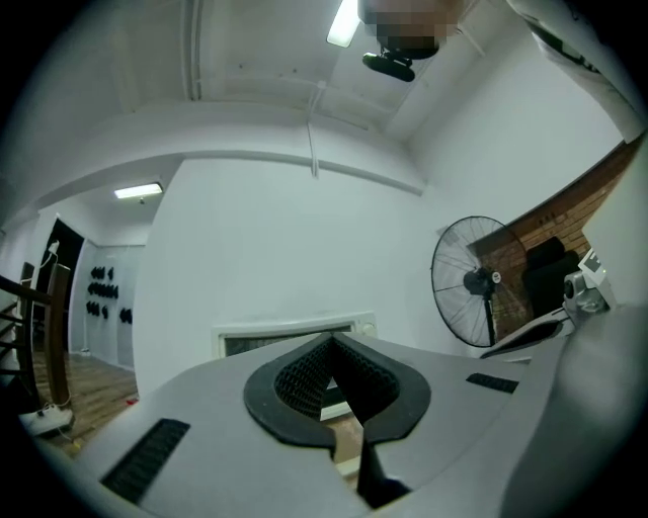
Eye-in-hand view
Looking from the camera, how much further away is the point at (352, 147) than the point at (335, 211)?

approx. 35.0 centimeters

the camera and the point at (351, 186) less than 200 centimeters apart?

yes

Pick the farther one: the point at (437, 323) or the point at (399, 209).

the point at (399, 209)

